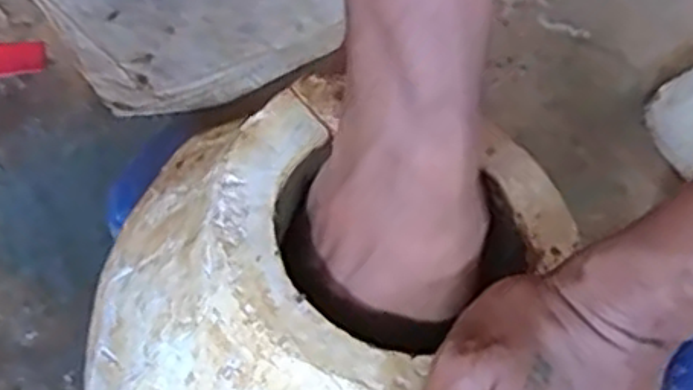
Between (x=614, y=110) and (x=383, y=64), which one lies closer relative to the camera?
(x=383, y=64)

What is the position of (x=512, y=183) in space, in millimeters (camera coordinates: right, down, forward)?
(77, -6, 432)

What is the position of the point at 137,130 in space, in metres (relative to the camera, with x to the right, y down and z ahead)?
(-0.196, -0.061, 0.803)

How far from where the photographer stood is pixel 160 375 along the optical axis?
1.315 feet

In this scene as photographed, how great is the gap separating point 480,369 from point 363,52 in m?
0.127

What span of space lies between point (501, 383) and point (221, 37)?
2.052ft

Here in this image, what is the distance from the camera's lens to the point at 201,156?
1.528ft

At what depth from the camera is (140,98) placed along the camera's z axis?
82.0 cm

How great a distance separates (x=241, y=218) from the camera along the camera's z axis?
0.393 meters

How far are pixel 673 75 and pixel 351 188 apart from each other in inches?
26.80

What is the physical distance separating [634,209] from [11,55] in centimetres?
61.3

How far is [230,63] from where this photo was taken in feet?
2.857

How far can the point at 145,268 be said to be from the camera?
0.432 meters

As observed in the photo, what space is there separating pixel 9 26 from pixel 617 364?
699 millimetres

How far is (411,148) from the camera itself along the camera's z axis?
343 mm

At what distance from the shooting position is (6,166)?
2.483 feet

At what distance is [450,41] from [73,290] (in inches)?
19.05

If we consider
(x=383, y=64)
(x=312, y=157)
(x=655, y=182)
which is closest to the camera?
(x=383, y=64)

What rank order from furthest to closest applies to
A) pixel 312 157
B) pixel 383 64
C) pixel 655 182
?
pixel 655 182 → pixel 312 157 → pixel 383 64

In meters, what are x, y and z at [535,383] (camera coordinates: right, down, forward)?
(0.068, 0.069, 0.338)

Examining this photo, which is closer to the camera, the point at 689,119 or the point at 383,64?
the point at 383,64

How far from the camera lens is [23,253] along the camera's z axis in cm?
71.5
